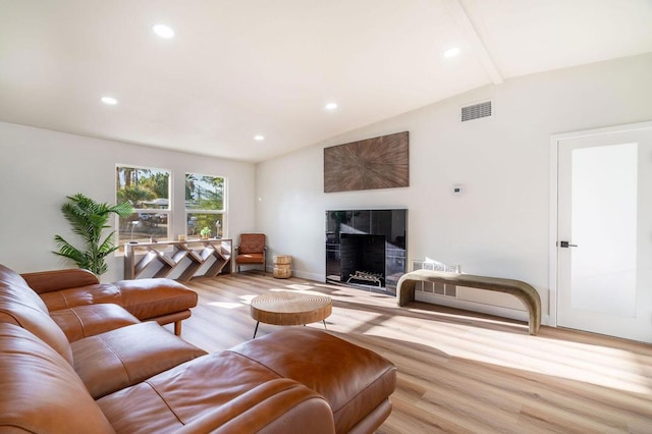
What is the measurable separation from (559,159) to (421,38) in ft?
6.48

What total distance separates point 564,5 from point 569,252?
2272 millimetres

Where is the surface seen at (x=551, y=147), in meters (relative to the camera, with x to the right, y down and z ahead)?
(2.41, -0.75, 3.25)

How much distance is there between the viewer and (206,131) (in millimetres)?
4602

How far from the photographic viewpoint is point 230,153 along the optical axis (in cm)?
584

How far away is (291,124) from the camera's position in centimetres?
455

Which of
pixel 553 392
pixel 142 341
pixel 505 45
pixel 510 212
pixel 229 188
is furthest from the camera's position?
pixel 229 188

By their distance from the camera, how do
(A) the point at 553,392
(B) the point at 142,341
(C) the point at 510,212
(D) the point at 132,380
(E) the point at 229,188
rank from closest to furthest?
(D) the point at 132,380, (B) the point at 142,341, (A) the point at 553,392, (C) the point at 510,212, (E) the point at 229,188

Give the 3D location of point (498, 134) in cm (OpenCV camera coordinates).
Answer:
(205, -97, 361)

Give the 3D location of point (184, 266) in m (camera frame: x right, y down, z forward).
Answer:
(-2.60, 0.91, 5.62)

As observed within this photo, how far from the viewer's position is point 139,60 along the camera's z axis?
2730 millimetres

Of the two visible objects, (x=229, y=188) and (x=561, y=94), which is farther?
(x=229, y=188)

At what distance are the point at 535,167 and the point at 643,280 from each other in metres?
1.41

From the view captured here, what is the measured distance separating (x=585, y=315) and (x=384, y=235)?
2413mm

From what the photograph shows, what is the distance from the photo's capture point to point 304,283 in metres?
5.33

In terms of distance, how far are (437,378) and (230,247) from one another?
475cm

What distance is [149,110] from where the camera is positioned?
3.75m

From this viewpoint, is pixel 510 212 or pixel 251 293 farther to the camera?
pixel 251 293

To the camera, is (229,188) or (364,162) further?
(229,188)

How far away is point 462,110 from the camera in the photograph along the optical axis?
3.88 metres

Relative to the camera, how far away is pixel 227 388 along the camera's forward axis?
1.17 metres

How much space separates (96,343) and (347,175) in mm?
3975

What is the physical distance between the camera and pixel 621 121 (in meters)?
2.92
